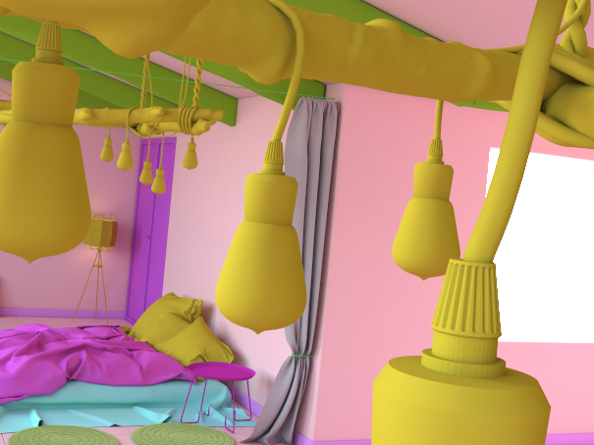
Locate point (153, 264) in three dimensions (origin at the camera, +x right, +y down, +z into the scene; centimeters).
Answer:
(-187, 54, 1127)

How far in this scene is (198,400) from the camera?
7.97m

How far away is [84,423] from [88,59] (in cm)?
341

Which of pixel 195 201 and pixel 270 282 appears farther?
pixel 195 201

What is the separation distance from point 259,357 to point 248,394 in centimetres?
39

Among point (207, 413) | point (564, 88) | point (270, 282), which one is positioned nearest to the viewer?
point (270, 282)

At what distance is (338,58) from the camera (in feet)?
3.34

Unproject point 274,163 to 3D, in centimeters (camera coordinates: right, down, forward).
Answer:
(-2, -7, 95)

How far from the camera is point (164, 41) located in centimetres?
37

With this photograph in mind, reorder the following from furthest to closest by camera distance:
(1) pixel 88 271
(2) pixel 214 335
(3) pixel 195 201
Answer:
(1) pixel 88 271 > (3) pixel 195 201 > (2) pixel 214 335

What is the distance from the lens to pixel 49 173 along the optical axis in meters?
0.73

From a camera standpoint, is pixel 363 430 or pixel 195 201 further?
pixel 195 201

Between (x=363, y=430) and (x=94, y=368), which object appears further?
(x=94, y=368)

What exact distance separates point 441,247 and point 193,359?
7.07 m

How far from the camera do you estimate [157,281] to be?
36.3 feet

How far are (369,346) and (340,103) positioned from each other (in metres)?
1.95

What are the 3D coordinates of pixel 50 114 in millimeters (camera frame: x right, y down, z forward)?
(-214, -94, 743)

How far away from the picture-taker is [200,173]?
32.1 ft

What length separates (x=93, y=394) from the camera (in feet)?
24.8

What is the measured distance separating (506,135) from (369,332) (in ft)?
22.3

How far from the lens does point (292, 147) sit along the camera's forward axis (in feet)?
22.2

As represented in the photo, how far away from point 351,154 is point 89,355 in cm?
304

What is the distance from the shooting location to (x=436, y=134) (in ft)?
4.33
